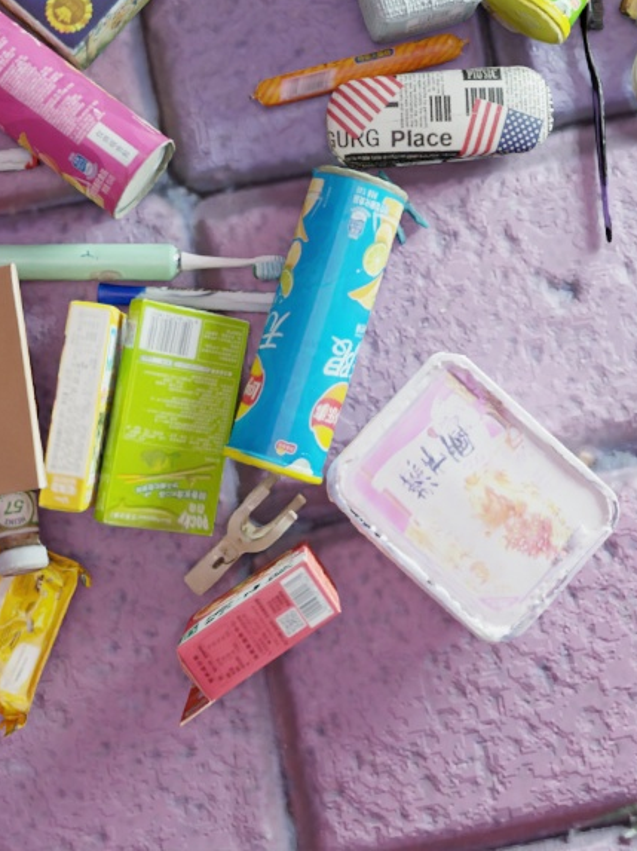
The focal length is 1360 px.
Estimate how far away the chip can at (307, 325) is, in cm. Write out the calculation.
Edge pixels: (365, 172), (271, 473)
True size across the line of sight ≈ 21.8 cm
Size in pixels = sqrt((365 - 271)^2 + (473 - 172)^2) = 315 px
Depth = focal length * true size / size in pixels = 1360 * 21.8 / 315 = 94.1 cm
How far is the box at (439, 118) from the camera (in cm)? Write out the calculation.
Edge pixels: (326, 126), (552, 105)
True size across the line of sight ≈ 16.3 cm
Size in pixels = sqrt((552 - 326)^2 + (126 - 105)^2) = 227 px
Depth = focal length * true size / size in pixels = 1360 * 16.3 / 227 = 97.7 cm
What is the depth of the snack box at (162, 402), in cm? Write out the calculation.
Edge pixels: (190, 308), (154, 529)
True size across the line of sight ≈ 15.7 cm
Size in pixels = sqrt((190 - 154)^2 + (529 - 308)^2) = 224 px
Depth = focal length * true size / size in pixels = 1360 * 15.7 / 224 = 95.3 cm
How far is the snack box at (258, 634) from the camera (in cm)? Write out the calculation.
Edge pixels: (181, 718), (340, 602)
True size across the line of sight ≈ 13.3 cm
Size in pixels = sqrt((340 - 181)^2 + (718 - 602)^2) = 197 px
Depth = focal length * true size / size in pixels = 1360 * 13.3 / 197 = 91.8 cm
